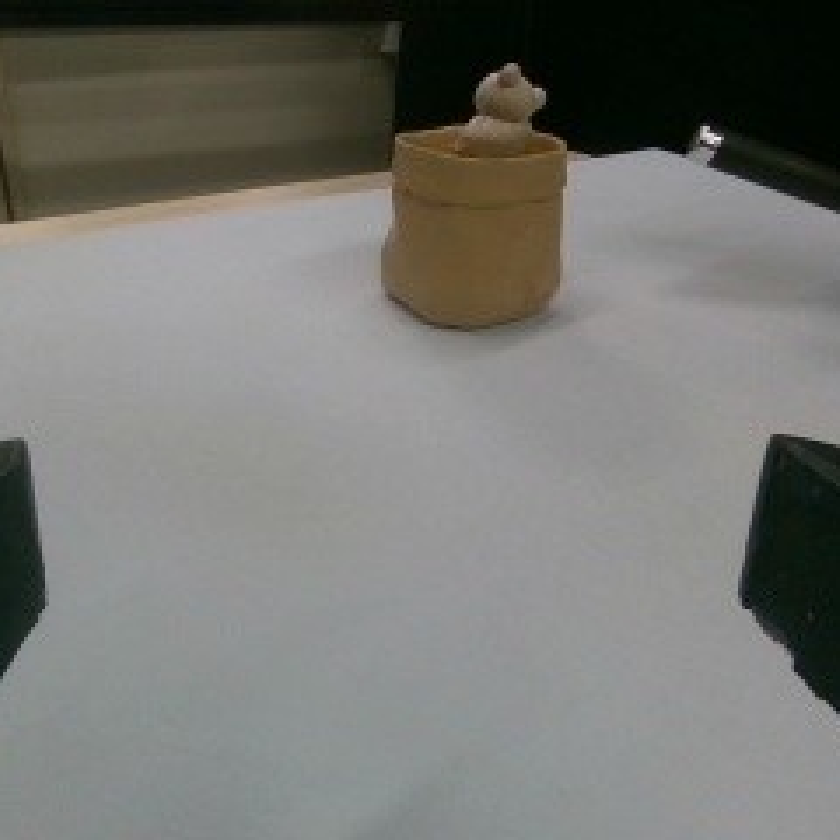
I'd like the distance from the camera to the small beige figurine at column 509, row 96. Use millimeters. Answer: About 341 millimeters.
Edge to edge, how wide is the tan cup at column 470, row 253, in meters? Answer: About 0.076 meters.
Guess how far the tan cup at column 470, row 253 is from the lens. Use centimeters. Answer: About 32.8 centimeters.
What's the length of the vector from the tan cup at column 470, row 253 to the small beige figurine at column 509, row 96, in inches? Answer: About 3.1 inches.
